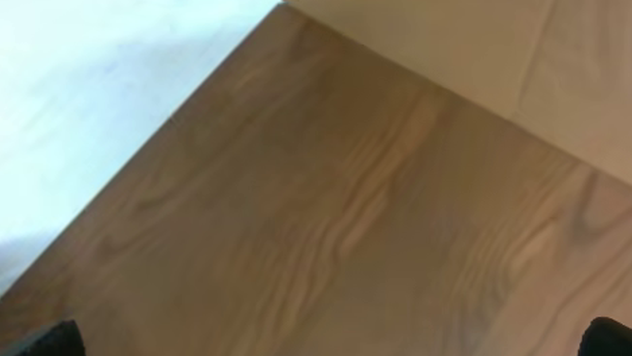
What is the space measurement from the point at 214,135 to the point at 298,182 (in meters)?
0.154

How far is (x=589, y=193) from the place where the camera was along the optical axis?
50.9cm

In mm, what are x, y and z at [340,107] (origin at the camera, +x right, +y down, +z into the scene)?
(35, -101, 631)

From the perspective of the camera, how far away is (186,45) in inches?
25.24

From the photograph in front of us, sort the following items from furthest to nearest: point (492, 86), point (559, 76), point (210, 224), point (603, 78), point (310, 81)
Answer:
point (310, 81)
point (210, 224)
point (492, 86)
point (559, 76)
point (603, 78)

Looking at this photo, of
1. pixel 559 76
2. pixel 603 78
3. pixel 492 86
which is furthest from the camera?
pixel 492 86

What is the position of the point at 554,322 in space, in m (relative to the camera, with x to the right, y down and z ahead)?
(0.263, 0.160, 0.460)

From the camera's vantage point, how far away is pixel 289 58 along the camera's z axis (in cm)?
68.5

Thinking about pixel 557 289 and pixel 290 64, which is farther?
pixel 290 64

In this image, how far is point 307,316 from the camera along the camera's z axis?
520mm

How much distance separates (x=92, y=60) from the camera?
1.788 feet

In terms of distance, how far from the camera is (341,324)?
0.507 meters

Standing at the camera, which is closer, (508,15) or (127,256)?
(508,15)

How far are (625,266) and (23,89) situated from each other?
2.299 ft

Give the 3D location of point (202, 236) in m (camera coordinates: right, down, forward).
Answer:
(-0.151, 0.079, 0.591)

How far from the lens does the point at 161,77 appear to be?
2.092 ft

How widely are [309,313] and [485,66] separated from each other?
0.364 m

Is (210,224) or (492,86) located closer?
(492,86)

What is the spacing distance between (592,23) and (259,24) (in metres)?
0.494

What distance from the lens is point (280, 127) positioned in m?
0.637

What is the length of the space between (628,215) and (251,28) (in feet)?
1.958

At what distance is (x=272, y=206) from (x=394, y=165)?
0.171m

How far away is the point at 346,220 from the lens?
0.559m
